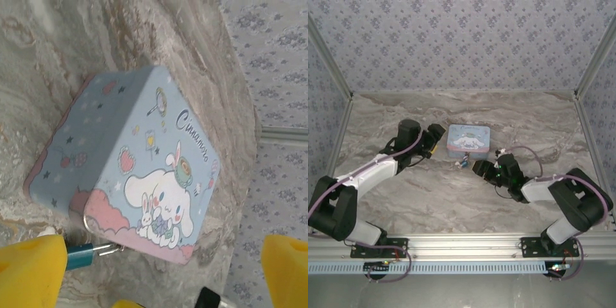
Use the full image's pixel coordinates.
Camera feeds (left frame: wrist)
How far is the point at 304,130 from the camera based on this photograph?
738 mm

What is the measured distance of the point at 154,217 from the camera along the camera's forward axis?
0.677 feet

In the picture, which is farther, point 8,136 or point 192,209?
point 192,209

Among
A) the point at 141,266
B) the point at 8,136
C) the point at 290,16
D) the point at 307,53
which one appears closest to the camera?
the point at 8,136

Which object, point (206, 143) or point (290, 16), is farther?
point (290, 16)

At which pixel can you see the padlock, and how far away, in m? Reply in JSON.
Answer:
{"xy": [79, 255], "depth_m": 0.224}

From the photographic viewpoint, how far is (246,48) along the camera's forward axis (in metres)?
0.526

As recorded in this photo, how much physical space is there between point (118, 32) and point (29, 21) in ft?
0.298

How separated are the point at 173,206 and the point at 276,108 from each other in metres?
0.593

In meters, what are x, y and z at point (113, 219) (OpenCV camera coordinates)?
(-0.027, 0.043, 0.167)

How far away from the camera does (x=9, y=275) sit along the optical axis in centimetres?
6.4

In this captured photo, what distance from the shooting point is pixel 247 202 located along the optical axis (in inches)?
30.33

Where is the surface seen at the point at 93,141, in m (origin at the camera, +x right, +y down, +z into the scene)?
(-0.041, -0.009, 0.174)

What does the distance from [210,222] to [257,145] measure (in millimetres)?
334

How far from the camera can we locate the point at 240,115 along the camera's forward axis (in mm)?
583

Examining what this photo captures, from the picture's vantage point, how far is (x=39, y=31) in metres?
0.187

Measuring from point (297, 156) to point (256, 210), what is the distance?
0.678 feet

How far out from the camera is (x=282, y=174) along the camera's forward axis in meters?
0.752
